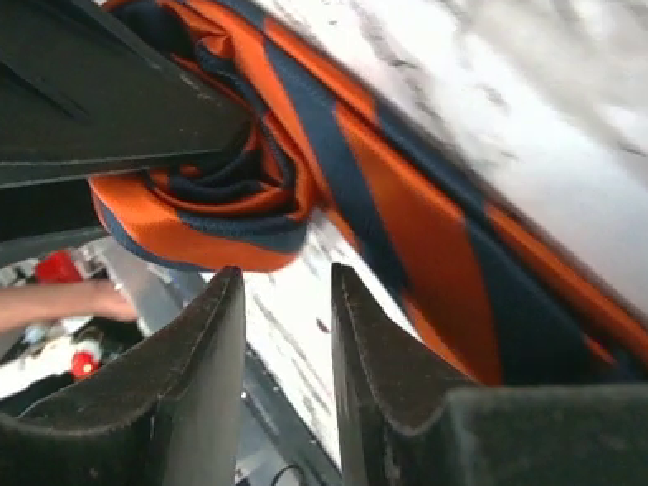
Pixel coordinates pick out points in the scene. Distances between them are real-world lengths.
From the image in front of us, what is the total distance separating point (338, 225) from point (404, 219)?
2.9 centimetres

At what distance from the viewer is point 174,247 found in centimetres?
15.7

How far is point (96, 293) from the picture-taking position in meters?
1.006

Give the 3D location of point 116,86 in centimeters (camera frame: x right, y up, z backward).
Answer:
(-4.8, 3.6, -14.8)

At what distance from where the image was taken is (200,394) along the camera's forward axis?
8.5cm

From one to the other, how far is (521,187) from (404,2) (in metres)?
0.036

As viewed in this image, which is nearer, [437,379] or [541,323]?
[437,379]

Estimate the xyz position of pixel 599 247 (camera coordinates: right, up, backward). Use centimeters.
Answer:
(4.2, -0.1, -9.9)

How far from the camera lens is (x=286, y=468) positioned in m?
0.468

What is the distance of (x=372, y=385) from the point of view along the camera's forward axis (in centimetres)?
8.1

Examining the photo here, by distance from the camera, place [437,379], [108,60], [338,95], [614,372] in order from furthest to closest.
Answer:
[108,60]
[338,95]
[614,372]
[437,379]

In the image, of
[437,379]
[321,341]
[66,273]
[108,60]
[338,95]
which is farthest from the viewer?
[66,273]

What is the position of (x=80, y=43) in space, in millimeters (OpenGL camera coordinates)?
(-58, 48, -151)

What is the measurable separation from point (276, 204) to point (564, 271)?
70mm

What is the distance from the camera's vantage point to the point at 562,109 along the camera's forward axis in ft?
0.294

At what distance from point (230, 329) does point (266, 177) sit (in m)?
0.054

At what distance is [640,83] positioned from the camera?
0.077 m

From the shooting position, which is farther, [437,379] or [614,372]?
[614,372]

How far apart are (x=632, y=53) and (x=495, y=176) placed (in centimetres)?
3.7

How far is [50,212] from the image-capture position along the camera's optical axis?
17.1cm

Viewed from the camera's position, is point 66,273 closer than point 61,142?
No

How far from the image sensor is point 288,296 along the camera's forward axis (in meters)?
0.256
